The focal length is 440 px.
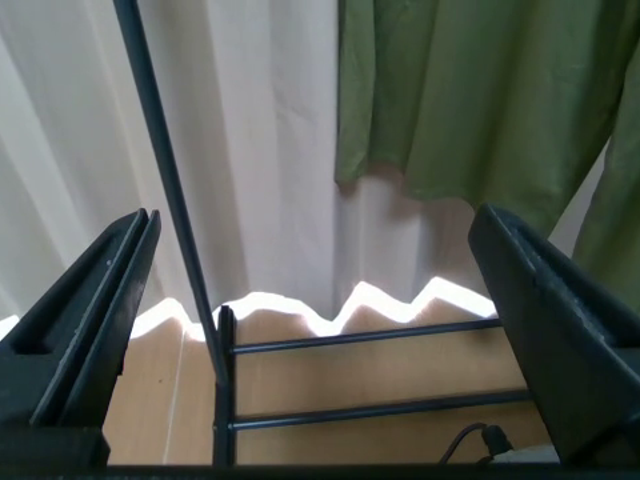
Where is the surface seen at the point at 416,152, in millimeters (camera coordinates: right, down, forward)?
(119, -113, 573)

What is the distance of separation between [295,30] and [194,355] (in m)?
0.65

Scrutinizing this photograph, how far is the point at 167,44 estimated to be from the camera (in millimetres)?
583

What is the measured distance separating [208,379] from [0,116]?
0.58 meters

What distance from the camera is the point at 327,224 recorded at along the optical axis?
74.7cm

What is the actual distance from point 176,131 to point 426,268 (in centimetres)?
54.1

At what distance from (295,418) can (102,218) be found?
50.0 cm

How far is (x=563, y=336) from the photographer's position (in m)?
0.12

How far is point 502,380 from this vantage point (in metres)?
0.85

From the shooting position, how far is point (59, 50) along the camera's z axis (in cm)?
57.4

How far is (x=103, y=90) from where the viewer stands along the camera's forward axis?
0.64m

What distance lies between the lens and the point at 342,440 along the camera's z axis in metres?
0.77

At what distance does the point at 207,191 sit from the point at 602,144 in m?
0.57

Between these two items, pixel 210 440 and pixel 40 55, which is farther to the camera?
pixel 210 440

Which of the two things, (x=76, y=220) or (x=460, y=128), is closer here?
(x=460, y=128)

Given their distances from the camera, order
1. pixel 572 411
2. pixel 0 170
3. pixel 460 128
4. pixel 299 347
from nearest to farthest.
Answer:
pixel 572 411
pixel 460 128
pixel 0 170
pixel 299 347

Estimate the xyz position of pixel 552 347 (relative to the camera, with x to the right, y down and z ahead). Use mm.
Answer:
(62, 29, 124)

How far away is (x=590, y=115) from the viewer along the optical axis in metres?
0.43

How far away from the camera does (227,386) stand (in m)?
0.81

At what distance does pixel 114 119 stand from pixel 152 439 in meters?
0.56

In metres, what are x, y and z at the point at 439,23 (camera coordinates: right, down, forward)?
(0.123, -0.230, 0.474)

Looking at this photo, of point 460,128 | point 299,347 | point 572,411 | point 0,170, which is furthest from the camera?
point 299,347

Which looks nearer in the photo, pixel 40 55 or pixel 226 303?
pixel 40 55
